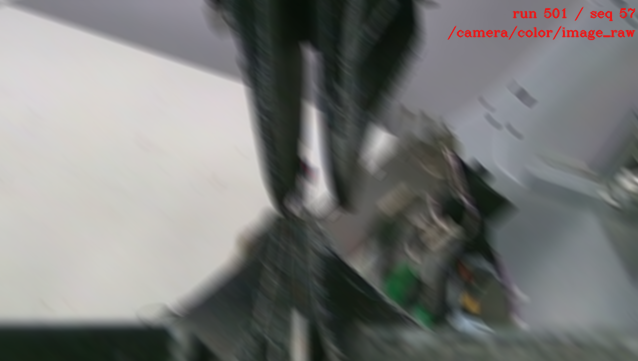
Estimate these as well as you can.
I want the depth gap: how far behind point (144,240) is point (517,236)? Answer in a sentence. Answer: Relative to point (144,240), point (517,236) is further back by 0.145 m.
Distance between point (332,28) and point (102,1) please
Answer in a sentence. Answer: Going straight from point (332,28) to point (102,1) covers 0.745 m.
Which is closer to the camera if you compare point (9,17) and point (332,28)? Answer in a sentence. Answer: Of point (9,17) and point (332,28), the one in front from the camera's view is point (332,28).
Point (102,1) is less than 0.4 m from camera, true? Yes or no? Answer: No.
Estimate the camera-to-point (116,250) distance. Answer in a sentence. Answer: The estimated depth of point (116,250) from the camera is 0.485 m.
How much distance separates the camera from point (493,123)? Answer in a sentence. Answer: In camera coordinates, point (493,123) has a depth of 0.451 m.
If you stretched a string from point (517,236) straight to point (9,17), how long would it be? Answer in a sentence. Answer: The vector from point (517,236) to point (9,17) has a length of 0.674 m.
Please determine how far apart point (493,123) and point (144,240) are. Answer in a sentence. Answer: A string stretched from point (493,123) to point (144,240) would measure 0.310 m.
